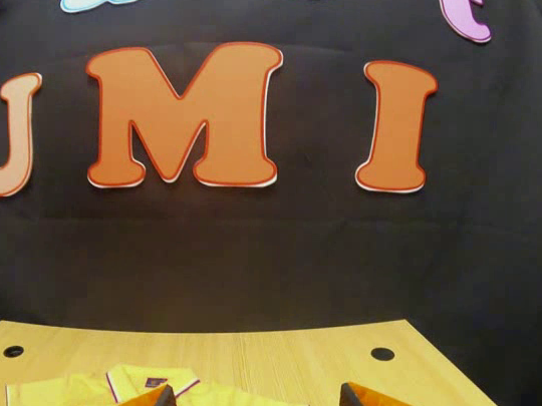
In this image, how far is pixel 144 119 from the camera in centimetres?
51.9

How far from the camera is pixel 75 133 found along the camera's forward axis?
0.510 metres

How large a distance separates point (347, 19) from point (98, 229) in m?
0.670

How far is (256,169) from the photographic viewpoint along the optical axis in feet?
1.872

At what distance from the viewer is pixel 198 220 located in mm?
588

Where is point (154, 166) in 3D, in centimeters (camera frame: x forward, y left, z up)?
(54.8, 20.6, 7.8)

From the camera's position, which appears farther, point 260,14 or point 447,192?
point 447,192

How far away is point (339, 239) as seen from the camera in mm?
635

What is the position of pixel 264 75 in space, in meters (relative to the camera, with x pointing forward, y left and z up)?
(0.528, 0.008, 0.255)

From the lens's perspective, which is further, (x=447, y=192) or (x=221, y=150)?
(x=447, y=192)

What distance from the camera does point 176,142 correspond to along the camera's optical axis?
0.538 meters

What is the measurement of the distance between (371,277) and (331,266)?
10.4cm

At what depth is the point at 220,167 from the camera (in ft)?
1.840

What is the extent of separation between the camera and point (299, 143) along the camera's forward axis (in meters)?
0.570

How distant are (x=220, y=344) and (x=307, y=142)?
48.6 cm

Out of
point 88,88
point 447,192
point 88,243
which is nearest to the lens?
point 88,88

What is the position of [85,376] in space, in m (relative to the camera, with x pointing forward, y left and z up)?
(0.427, 0.331, -0.339)

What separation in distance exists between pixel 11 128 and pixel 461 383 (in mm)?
1035

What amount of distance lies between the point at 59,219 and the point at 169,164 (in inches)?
10.35

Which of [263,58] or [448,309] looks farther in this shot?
[448,309]

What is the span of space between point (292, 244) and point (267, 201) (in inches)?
4.30

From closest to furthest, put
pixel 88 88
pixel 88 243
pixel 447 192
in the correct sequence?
1. pixel 88 88
2. pixel 88 243
3. pixel 447 192

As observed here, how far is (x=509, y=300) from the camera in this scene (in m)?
0.691
